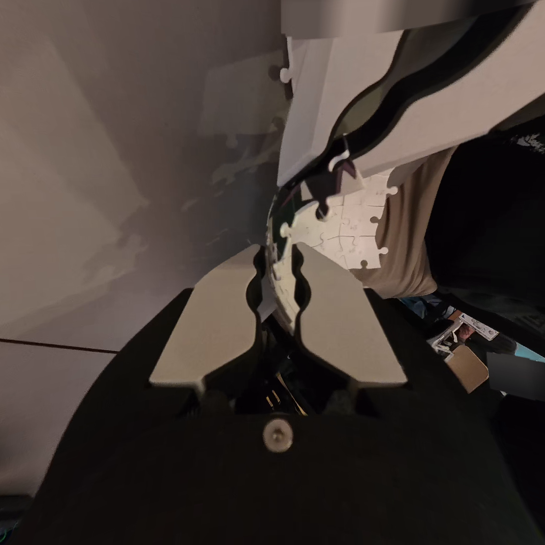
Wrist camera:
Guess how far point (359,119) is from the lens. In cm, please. 15.1 centimeters
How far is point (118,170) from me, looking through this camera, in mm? 104 millimeters
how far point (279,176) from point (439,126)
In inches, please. 2.1 inches
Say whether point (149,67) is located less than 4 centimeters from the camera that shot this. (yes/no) no
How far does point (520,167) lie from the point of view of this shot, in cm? 21.7 centimeters
